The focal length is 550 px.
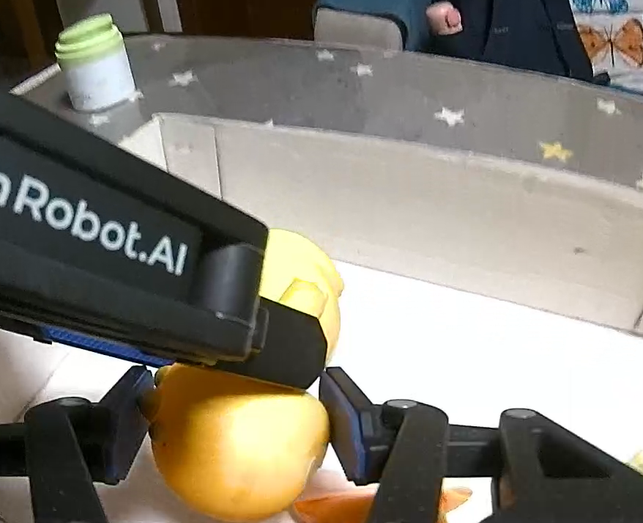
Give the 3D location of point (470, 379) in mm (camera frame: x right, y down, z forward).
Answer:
(62, 48, 216)

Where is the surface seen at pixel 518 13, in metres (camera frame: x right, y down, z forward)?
(0.447, -0.526, 1.049)

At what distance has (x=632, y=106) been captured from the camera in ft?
1.338

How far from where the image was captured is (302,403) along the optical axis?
0.120 meters

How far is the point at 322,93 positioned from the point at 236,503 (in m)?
0.377

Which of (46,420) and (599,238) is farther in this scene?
(599,238)

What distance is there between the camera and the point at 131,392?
113 millimetres

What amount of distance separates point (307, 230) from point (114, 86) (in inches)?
11.26

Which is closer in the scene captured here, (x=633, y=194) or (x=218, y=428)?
(x=218, y=428)

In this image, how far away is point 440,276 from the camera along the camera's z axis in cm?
25.1

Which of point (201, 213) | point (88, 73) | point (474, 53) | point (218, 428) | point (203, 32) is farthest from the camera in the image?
point (203, 32)

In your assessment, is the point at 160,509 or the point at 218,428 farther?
the point at 160,509

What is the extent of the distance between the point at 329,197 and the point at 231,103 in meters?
0.222

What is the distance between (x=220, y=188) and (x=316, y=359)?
16.4 cm

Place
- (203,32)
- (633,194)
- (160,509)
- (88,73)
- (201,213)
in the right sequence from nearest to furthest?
(201,213)
(160,509)
(633,194)
(88,73)
(203,32)

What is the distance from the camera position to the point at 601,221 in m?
0.203

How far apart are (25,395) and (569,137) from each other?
38.4 centimetres

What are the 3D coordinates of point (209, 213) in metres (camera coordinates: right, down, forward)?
(-0.014, -0.006, 0.069)

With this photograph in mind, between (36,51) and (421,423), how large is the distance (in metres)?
2.135

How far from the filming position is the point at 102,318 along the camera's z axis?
5.9 centimetres

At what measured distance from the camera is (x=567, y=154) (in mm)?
350

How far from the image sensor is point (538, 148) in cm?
35.5

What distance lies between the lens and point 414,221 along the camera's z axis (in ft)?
0.781
